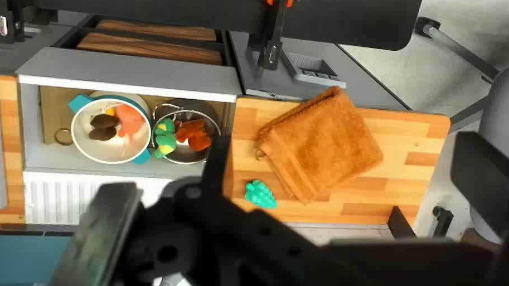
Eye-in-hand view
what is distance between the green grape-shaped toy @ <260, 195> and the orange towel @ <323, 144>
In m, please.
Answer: 0.139 metres.
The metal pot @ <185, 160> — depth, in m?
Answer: 0.747 metres.
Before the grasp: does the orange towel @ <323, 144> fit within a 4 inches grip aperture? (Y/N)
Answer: N.
